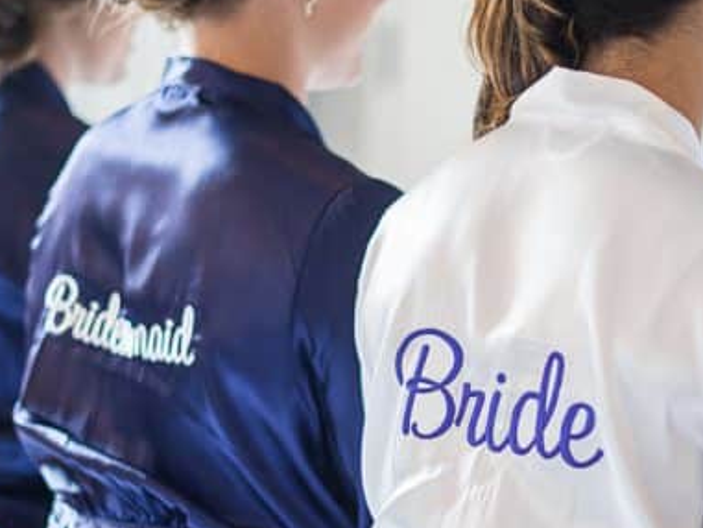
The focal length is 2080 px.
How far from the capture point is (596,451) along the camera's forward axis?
1349 mm

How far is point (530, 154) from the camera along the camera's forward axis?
1462mm

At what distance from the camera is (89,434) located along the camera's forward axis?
1.81 metres

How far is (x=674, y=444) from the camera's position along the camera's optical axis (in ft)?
4.40

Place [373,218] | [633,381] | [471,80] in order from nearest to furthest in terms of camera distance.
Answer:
[633,381] → [373,218] → [471,80]

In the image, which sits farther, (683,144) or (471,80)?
(471,80)

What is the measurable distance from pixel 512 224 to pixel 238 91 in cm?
45

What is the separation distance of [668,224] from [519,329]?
0.12 metres

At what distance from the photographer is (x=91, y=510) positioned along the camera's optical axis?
187 centimetres

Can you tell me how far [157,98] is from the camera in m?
1.87

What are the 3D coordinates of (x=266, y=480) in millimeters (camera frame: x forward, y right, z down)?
(1741, -71, 182)

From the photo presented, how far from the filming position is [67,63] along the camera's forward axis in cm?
229

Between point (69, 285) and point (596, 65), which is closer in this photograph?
point (596, 65)

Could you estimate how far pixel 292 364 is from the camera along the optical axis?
67.5 inches

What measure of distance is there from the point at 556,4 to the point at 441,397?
298 mm

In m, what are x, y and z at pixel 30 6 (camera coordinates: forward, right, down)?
(2.25, -0.34, -0.27)

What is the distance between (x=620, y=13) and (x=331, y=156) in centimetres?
39

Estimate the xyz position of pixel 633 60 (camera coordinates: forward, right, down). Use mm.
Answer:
(1467, 200, -145)

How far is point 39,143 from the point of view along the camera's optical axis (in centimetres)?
222

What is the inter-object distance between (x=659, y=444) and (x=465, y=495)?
15 cm

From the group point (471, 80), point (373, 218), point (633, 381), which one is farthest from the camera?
point (471, 80)

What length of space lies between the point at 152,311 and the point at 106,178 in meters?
0.15
